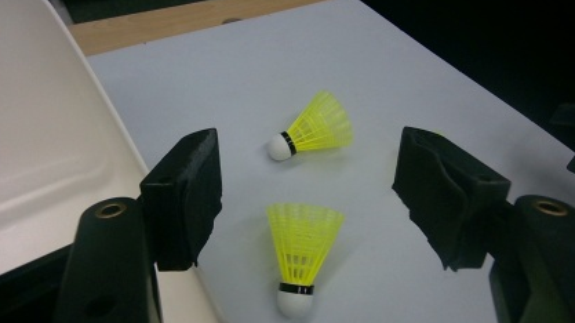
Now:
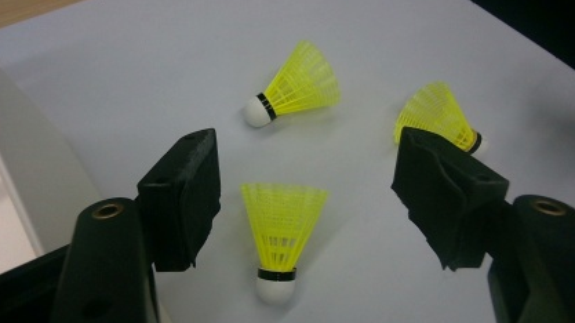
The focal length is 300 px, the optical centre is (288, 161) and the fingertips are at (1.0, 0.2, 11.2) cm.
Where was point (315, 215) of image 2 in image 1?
[332, 236]
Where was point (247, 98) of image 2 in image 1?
[271, 135]
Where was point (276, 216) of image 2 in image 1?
[297, 234]
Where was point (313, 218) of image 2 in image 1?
[331, 238]
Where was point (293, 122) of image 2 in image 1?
[308, 159]
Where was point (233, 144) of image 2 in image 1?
[256, 174]
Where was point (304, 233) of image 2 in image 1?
[322, 252]
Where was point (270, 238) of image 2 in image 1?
[292, 256]
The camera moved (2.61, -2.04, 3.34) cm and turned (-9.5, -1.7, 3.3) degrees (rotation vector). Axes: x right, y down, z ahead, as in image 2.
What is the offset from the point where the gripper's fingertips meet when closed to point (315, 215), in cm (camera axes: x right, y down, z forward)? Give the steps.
Same point in image 1: (332, 236)
Lens distortion: small
Corrected for the turn = (332, 236) rotated by (9.5, 1.7, -3.3) degrees = (343, 182)
Disparity in y = 182 - 215 = -33 px
Pixels from centre = 182 - 161 = 21 px
Depth = (focal length * move down - pixels from centre * move ahead) / disparity = (300 * (-2.04) - 21 * 3.34) / (-33) = (-612 - 70.14) / (-33) = -682.14 / (-33) = 20.7 cm
Right of the camera = (x - centre x) * depth / focal length = (315 - 288) * 20.7 / 300 = 1.9 cm
Down from the camera = (y - centre y) * depth / focal length = (215 - 161) * 20.7 / 300 = 3.7 cm
From the fingertips = (right, down, depth) - fingertips = (1.9, 3.7, 20.7) - (1.0, 0.2, 11.2) = (0.9, 3.5, 9.5) cm
Between the fingers? no
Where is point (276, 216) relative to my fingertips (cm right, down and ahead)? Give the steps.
Same point in image 1: (297, 234)
Lens distortion: small
Corrected for the turn = (297, 234) rotated by (9.5, 1.7, -3.3) degrees = (308, 182)
Disparity in y = 182 - 216 = -34 px
Pixels from centre = 182 - 161 = 21 px
Depth = (focal length * move down - pixels from centre * move ahead) / disparity = (300 * (-2.04) - 21 * 3.34) / (-34) = (-612 - 70.14) / (-34) = -682.14 / (-34) = 20.1 cm
Right of the camera = (x - centre x) * depth / focal length = (276 - 288) * 20.1 / 300 = -0.8 cm
Down from the camera = (y - centre y) * depth / focal length = (216 - 161) * 20.1 / 300 = 3.7 cm
From the fingertips = (right, down, depth) - fingertips = (-0.8, 3.7, 20.1) - (1.0, 0.2, 11.2) = (-1.8, 3.5, 8.9) cm
Between the fingers? no
